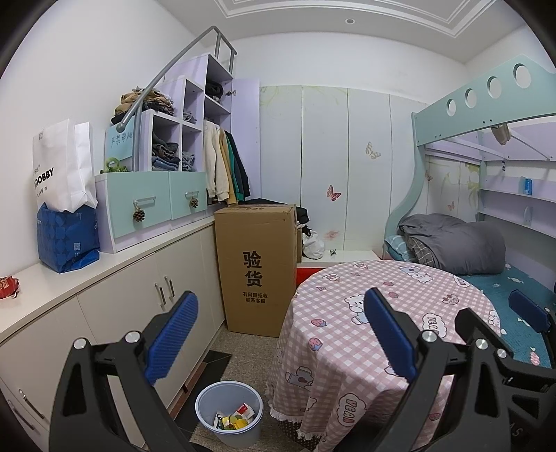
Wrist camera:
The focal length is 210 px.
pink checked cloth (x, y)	column 340, row 301
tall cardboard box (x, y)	column 255, row 264
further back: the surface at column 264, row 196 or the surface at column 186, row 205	the surface at column 264, row 196
